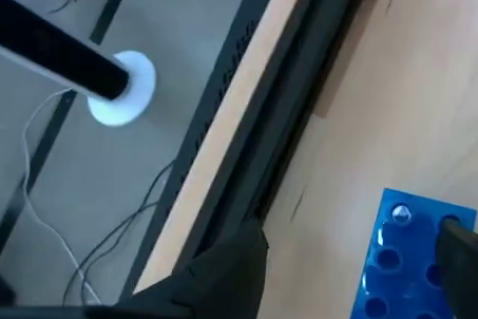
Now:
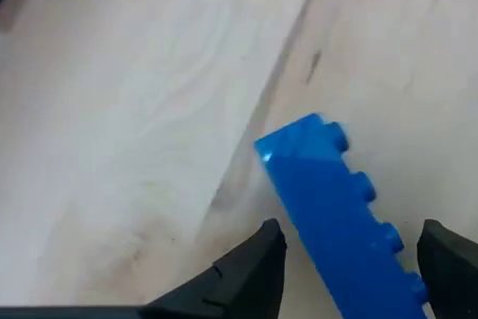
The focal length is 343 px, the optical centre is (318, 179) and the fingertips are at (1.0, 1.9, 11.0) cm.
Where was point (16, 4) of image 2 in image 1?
[329, 95]
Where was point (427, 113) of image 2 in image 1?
out of view
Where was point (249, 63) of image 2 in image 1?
out of view
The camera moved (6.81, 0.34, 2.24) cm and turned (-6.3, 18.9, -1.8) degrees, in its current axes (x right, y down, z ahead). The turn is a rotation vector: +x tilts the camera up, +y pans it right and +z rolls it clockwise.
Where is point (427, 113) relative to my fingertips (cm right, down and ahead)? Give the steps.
Same point in image 1: out of view, so can't triangulate
Estimated depth ≈ 11.9 cm
Right of the camera = (x - centre x) × depth / focal length = (427 - 318) × 11.9 / 343 = 3.8 cm
Down from the camera = (y - centre y) × depth / focal length = (113 - 179) × 11.9 / 343 = -2.3 cm
Offset = (right, down, depth) - fingertips = (3.8, -2.3, 11.9) - (1.0, 1.9, 11.0) = (2.8, -4.2, 0.9) cm
Between the fingers? no
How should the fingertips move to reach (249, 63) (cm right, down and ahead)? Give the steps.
Same point in image 1: out of view, so can't triangulate
Estimated depth ≈ 11.5 cm
Right of the camera = (x - centre x) × depth / focal length = (249 - 318) × 11.5 / 343 = -2.3 cm
Down from the camera = (y - centre y) × depth / focal length = (63 - 179) × 11.5 / 343 = -3.9 cm
Offset = (right, down, depth) - fingertips = (-2.3, -3.9, 11.5) - (1.0, 1.9, 11.0) = (-3.3, -5.8, 0.5) cm
Between the fingers? no
